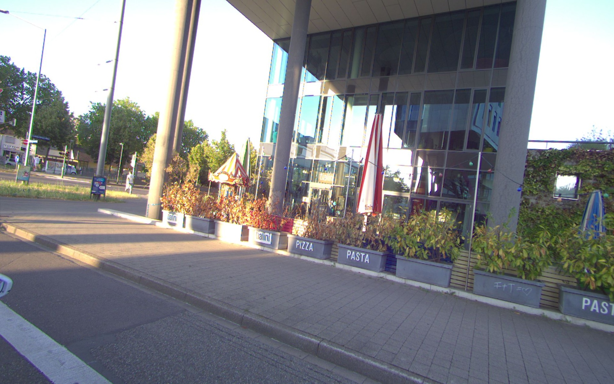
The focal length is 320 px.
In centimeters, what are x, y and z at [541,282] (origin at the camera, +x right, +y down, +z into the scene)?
(396, 133, 536)

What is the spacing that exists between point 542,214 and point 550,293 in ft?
44.3

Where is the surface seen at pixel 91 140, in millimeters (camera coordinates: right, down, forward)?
(-41520, -11112, 60363)

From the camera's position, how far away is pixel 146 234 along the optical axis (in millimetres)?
8244

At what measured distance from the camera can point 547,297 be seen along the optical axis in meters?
5.50

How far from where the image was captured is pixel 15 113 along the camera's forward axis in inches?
2112

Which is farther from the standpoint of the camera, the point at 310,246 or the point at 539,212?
the point at 539,212

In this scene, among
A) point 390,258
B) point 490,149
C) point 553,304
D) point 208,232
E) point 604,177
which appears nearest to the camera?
point 553,304

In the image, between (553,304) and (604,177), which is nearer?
(553,304)

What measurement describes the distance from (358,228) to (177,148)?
391 inches

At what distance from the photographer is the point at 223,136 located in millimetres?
31409

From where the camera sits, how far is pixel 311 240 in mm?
7212

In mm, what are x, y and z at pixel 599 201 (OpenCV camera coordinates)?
(11627, 45, 12601)

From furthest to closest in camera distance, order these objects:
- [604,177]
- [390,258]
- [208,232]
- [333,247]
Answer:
[604,177]
[208,232]
[333,247]
[390,258]

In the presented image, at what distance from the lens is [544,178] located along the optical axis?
53.7 ft

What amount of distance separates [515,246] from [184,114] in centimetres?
1300

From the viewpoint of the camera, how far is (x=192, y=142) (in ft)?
236

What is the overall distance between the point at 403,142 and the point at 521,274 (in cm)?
1027

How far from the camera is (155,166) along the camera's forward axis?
1142 centimetres

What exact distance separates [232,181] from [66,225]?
4.91 meters

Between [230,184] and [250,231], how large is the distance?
4.11 m

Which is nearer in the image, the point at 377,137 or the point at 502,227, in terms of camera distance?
the point at 502,227

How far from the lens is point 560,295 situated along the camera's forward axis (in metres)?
5.34
